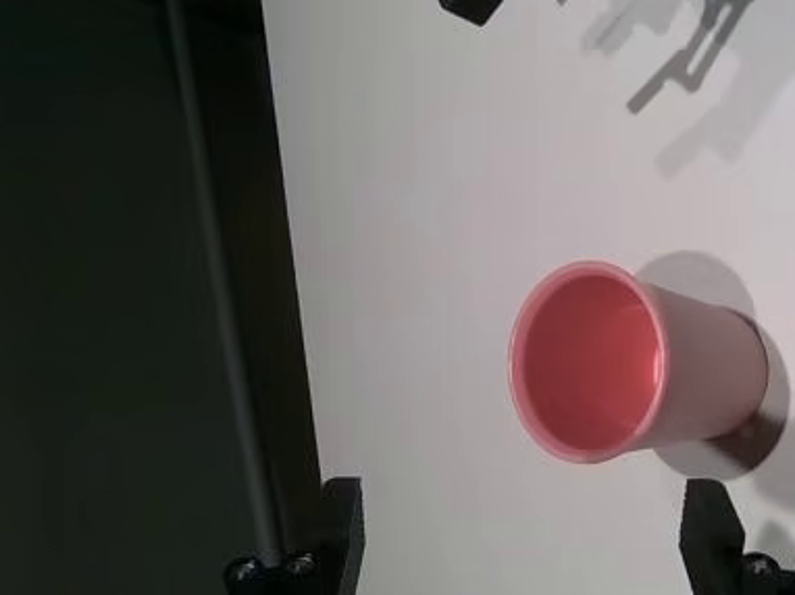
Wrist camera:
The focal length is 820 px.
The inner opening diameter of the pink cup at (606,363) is 2.4 in.
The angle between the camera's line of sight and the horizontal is 38°.
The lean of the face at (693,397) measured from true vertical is 7°.
